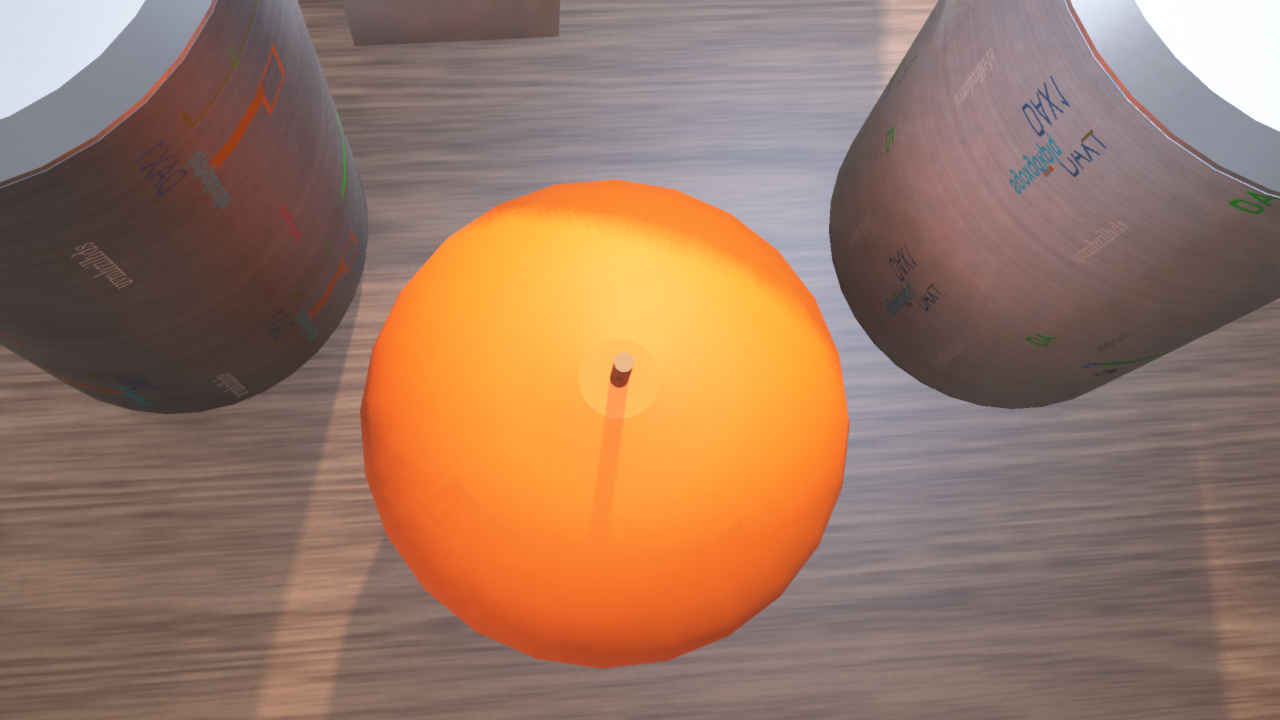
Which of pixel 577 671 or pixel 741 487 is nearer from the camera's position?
pixel 741 487

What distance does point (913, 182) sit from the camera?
20.6 cm

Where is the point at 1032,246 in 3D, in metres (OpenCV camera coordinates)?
(0.052, -0.015, 0.184)

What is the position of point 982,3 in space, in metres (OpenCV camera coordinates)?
(0.042, -0.043, 0.171)

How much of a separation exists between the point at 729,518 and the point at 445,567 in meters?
0.040

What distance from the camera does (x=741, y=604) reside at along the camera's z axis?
0.199 m

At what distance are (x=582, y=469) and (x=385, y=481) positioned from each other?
0.108 ft

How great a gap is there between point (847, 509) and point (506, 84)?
0.102 m

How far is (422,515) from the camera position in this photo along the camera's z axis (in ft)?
0.634

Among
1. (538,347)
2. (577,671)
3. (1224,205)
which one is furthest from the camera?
(577,671)

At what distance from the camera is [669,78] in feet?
0.882

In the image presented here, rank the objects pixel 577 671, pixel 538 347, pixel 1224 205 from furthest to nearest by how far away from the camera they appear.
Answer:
pixel 577 671
pixel 538 347
pixel 1224 205

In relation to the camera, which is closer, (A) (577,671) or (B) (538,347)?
(B) (538,347)

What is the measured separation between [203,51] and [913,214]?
0.359 feet

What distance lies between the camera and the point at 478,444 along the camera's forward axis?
18.6 cm

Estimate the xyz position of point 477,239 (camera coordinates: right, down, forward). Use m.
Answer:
(-0.023, -0.017, 0.200)

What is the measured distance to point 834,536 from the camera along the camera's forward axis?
0.827 feet

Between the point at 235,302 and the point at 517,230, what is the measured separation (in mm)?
41

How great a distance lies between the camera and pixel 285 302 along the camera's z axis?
215 millimetres

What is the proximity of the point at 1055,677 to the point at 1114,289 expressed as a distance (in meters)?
0.095

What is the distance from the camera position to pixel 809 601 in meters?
0.249

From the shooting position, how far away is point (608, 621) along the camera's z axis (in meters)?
0.192
